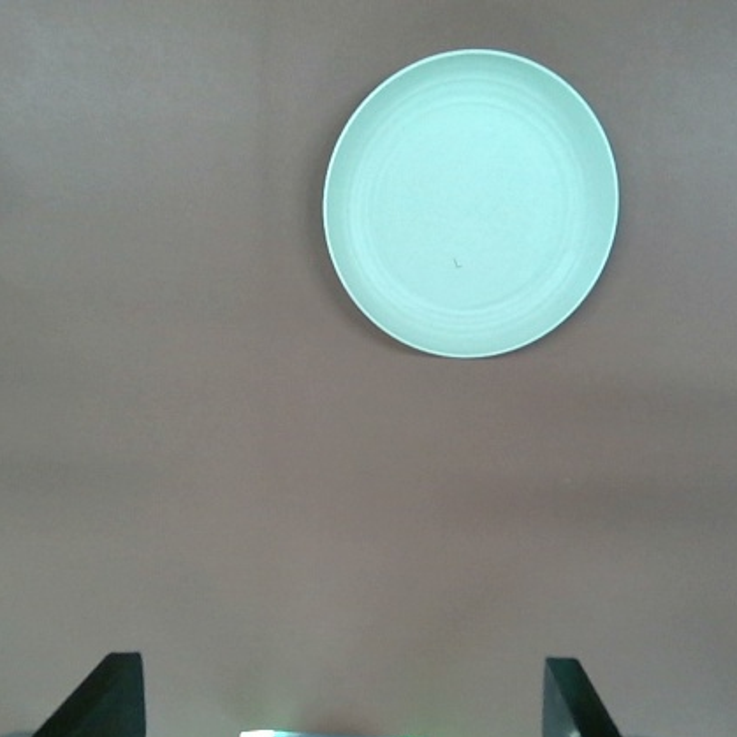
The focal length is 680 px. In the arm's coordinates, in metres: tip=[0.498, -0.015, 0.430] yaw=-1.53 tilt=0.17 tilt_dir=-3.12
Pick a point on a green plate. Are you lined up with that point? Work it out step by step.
Green plate: at (470, 203)
Spot straight below the gripper: (378, 350)
Offset right in the image ≈ 0.075 m
Offset up in the image ≈ 0.118 m
Image right, in the arm's axes = (cos(yaw), sin(yaw)) = (cos(-1.53), sin(-1.53)) = (0.041, -0.999)
Image up, in the arm's axes = (-sin(yaw), cos(yaw)) = (0.999, 0.041)
Move = offset right × image right + offset up × image up = 0.075 × (0.041, -0.999) + 0.118 × (0.999, 0.041) = (0.121, -0.070) m
Target = tip + move = (0.498, -0.015) + (0.121, -0.070) = (0.619, -0.085) m
Length of the move = √(0.121² + (-0.070)²) = 0.140 m
Lined up (within 0.02 m)? 0.140 ≥ 0.02, so no
